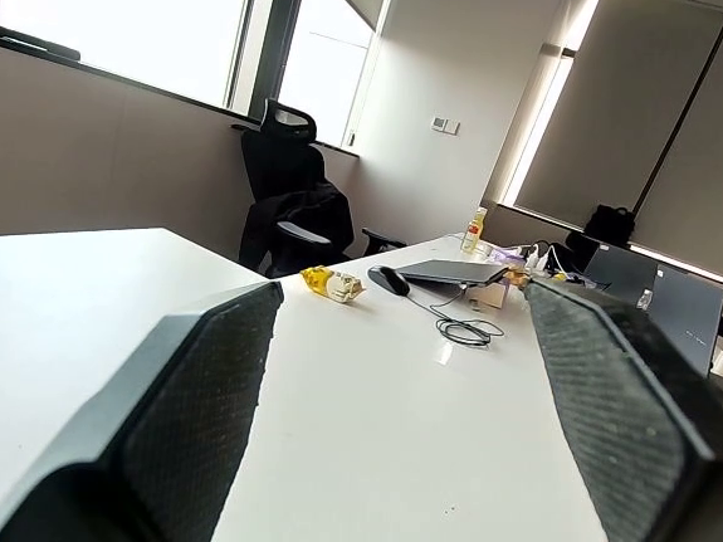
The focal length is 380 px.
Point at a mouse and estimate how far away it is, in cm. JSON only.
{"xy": [389, 278], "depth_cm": 77.2}
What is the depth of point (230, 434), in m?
0.074
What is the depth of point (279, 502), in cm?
26.6
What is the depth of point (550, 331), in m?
0.086
